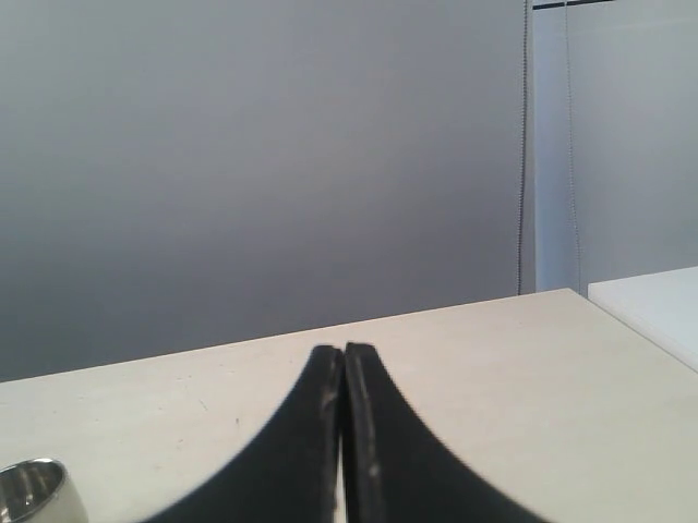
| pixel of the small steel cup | (38, 493) |
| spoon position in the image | Not in view. |
